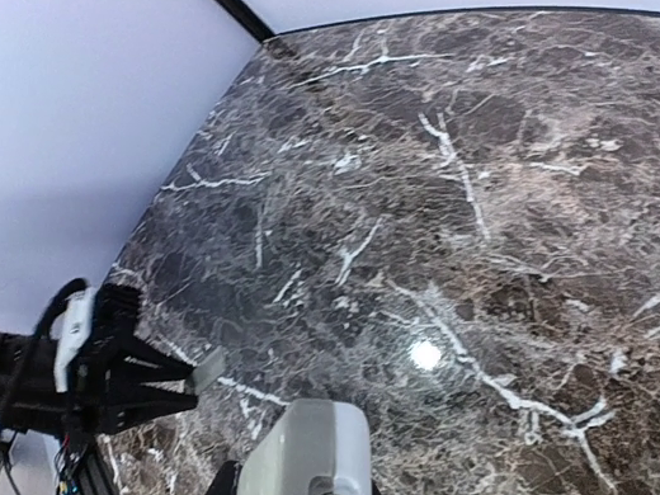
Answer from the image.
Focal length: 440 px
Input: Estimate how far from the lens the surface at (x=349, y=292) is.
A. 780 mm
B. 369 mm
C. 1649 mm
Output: B. 369 mm
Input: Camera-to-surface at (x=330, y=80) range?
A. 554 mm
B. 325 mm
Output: A. 554 mm
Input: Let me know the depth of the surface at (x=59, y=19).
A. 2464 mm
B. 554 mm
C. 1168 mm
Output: B. 554 mm
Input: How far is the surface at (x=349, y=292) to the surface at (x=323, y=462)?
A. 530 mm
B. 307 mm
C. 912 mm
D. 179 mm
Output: B. 307 mm
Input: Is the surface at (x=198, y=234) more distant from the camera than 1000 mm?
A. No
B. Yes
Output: A. No
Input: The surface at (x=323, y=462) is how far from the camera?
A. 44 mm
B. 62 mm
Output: B. 62 mm
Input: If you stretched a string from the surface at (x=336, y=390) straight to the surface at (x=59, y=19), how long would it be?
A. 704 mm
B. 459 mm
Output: A. 704 mm
